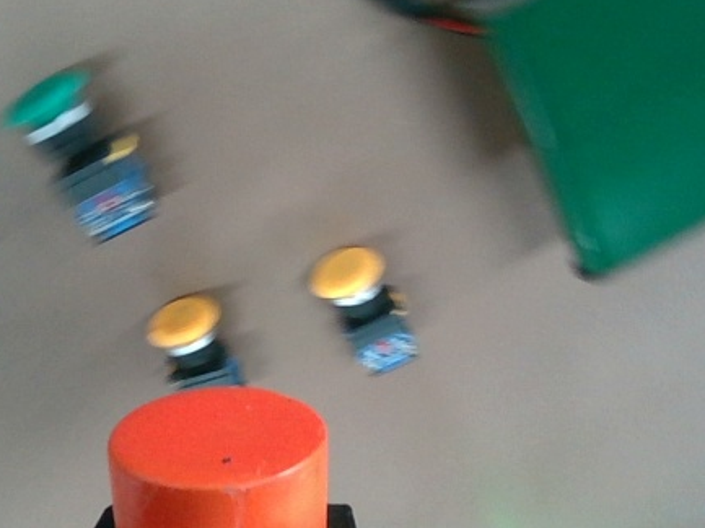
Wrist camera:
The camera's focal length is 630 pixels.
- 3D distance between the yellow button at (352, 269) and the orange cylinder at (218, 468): 252 millimeters
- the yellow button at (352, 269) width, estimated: 43 millimeters
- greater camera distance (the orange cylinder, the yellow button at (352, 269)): The yellow button
